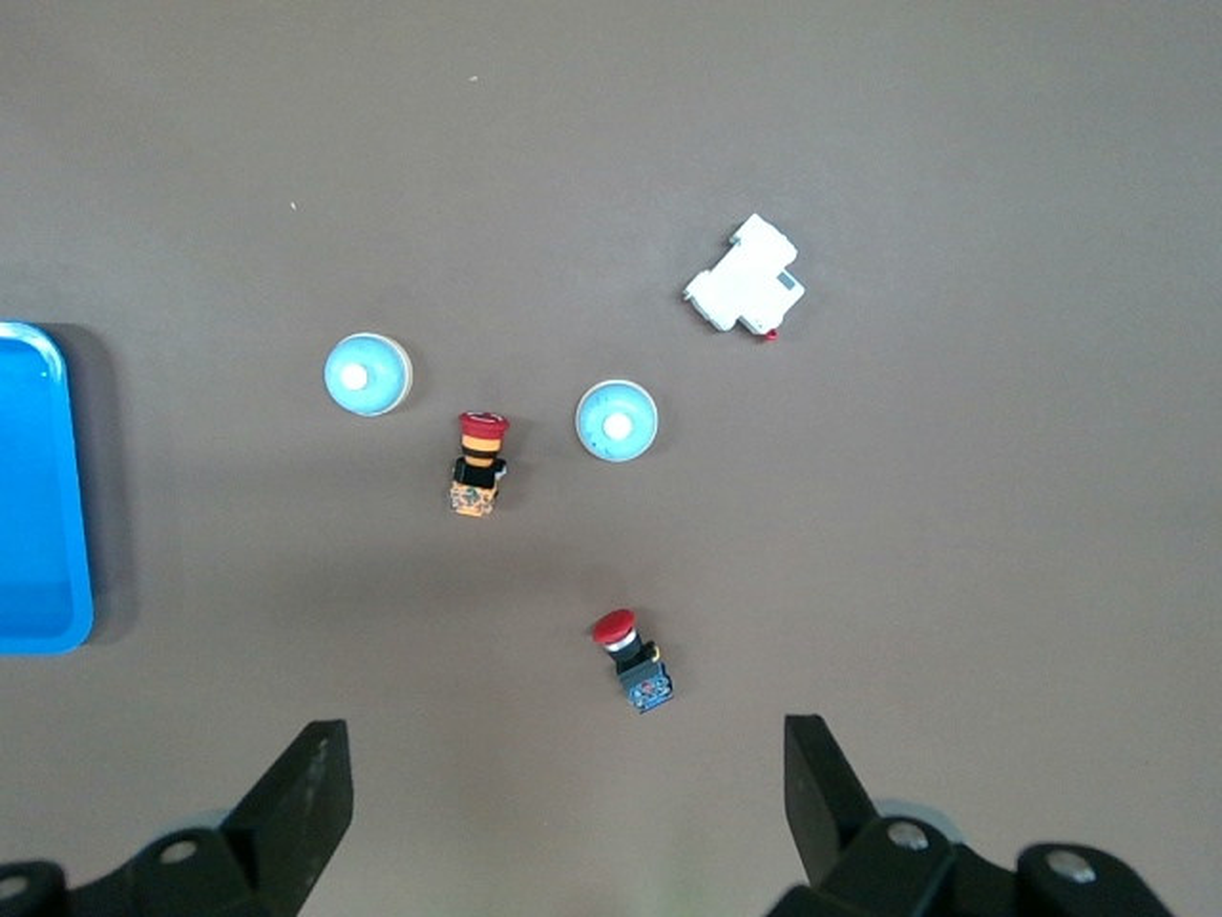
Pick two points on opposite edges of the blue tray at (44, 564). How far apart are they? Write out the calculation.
Real span ≈ 25.3 cm
Edge pixels: (46, 335), (46, 652)
Span in pixels = 652 − 335 = 317 px
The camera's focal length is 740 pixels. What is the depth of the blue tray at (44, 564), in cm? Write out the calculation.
Distance = focal length × real span / span in pixels = 740 × 25.3 / 317 = 59.1 cm
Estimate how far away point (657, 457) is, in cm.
59.4
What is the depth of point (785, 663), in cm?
62.2
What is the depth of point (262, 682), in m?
0.626
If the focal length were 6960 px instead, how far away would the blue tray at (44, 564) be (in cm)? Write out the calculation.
Distance = focal length × real span / span in pixels = 6960 × 25.3 / 317 = 555.5 cm
